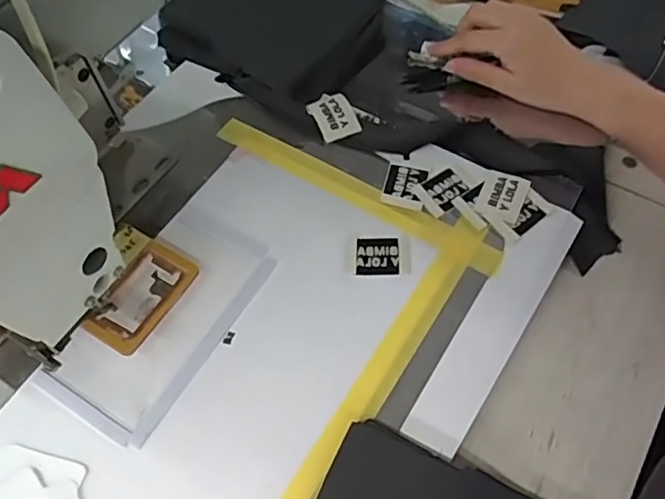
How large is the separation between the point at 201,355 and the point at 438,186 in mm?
229

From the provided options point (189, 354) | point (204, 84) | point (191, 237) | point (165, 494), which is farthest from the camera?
point (204, 84)

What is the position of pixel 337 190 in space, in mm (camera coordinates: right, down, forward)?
(4, -49, 491)

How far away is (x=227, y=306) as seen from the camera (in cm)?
44.2

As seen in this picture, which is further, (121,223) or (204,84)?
(204,84)

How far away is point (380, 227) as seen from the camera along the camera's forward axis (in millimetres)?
467

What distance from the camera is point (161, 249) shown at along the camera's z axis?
17.32 inches

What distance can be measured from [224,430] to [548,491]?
218mm

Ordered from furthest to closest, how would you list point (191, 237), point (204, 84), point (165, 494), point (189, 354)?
point (204, 84) → point (191, 237) → point (189, 354) → point (165, 494)

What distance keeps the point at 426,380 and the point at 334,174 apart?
7.43 inches

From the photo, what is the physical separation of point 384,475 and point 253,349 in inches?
4.94

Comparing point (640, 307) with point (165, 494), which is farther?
point (640, 307)

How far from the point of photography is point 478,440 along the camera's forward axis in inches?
15.80

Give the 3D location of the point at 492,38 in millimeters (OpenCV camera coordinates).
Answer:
(138, -182, 508)

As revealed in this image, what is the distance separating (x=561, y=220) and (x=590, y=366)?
0.384ft

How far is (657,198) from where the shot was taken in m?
0.50

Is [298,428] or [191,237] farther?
[191,237]

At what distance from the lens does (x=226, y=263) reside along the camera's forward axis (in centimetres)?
46.0

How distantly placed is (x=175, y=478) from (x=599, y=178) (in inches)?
15.86

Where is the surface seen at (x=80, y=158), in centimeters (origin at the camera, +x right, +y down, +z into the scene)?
(-12.2, -4.4, 28.5)

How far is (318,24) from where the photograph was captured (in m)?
0.63

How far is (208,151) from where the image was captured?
19.96 inches

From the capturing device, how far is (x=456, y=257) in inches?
17.83
